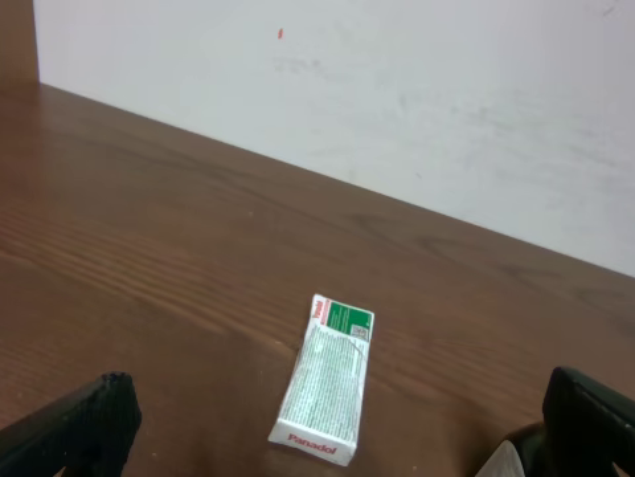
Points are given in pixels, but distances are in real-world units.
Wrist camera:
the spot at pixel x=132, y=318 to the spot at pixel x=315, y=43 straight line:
40.3 centimetres
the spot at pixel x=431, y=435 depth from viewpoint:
29.7 centimetres
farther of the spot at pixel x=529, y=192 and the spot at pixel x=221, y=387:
the spot at pixel x=529, y=192
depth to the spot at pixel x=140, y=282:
35.4 centimetres
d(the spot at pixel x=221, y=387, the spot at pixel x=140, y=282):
12.1 centimetres
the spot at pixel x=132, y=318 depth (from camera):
32.2 centimetres
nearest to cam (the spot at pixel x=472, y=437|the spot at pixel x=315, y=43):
the spot at pixel x=472, y=437
